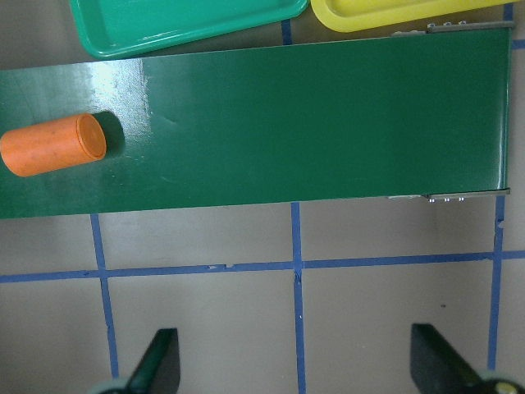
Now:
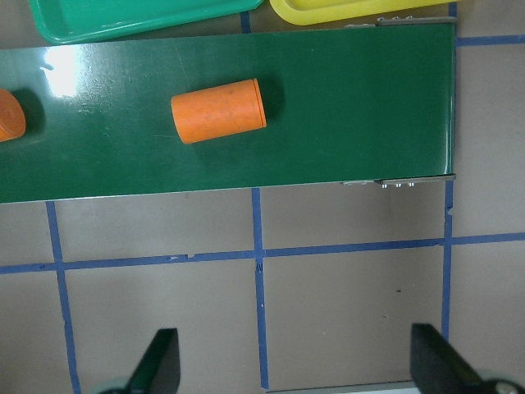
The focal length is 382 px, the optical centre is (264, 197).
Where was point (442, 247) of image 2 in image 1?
[491, 261]
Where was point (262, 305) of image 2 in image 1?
[301, 317]
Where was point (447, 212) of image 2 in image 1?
[498, 225]
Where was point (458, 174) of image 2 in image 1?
[511, 188]
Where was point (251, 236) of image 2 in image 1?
[290, 248]
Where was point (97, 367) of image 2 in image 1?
hidden
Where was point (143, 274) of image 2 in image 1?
[183, 283]
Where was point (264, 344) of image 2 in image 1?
[302, 355]
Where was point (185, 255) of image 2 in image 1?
[224, 265]
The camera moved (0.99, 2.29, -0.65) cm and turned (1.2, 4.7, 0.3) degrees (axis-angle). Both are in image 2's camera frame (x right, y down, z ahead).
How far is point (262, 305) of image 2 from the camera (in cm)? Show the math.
Match in image 1: (301, 317)
Lens distortion: small
Without the rotation = (301, 317) rotated by (-1.2, -4.7, -0.3) degrees = (270, 325)
Parallax in y = 325 − 305 = 20 px
Pixels from centre = 325 − 197 = 128 px
Depth = (focal length × move down − pixels from centre × move ahead) ÷ parallax = (382 × 2.29 − 128 × (-0.65)) ÷ 20 = (874.78 − (-83.2)) ÷ 20 = 957.98 ÷ 20 = 47.9 cm
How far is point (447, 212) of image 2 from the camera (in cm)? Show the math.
Match in image 1: (498, 225)
Lens distortion: small
Without the rotation = (498, 225) rotated by (-1.2, -4.7, -0.3) degrees = (457, 231)
Parallax in y = 231 − 212 = 19 px
Pixels from centre = 231 − 197 = 34 px
Depth = (focal length × move down − pixels from centre × move ahead) ÷ parallax = (382 × 2.29 − 34 × (-0.65)) ÷ 19 = (874.78 − (-22.1)) ÷ 19 = 896.88 ÷ 19 = 47.2 cm
